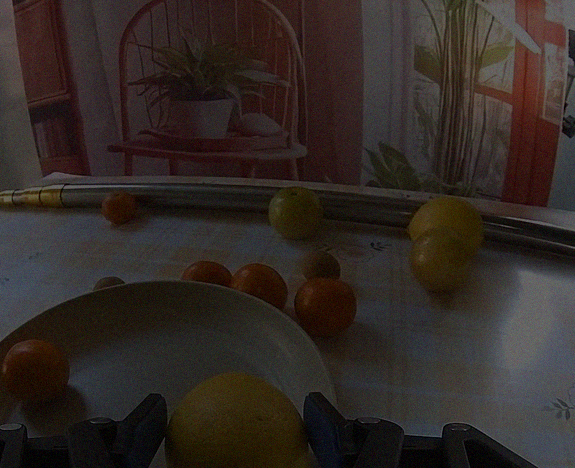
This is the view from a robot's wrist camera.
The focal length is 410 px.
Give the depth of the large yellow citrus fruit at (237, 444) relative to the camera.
The distance between the lens and the large yellow citrus fruit at (237, 444) is 3.9 inches.
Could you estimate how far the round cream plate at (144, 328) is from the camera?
The camera sees the round cream plate at (144, 328) at a depth of 9.5 inches.
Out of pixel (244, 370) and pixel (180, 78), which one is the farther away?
Of pixel (244, 370) and pixel (180, 78), the more remote from the camera is pixel (180, 78).
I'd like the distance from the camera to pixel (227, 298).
As far as I can tell, pixel (227, 298) is 9.6 inches from the camera.
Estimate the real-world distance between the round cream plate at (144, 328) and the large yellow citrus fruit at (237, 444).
The round cream plate at (144, 328) and the large yellow citrus fruit at (237, 444) are 6.3 inches apart.
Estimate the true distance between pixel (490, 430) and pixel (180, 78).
The distance of pixel (490, 430) from pixel (180, 78) is about 32.3 inches.
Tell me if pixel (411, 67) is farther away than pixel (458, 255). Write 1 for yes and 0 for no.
1
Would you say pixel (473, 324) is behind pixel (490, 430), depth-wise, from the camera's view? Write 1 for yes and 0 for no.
1
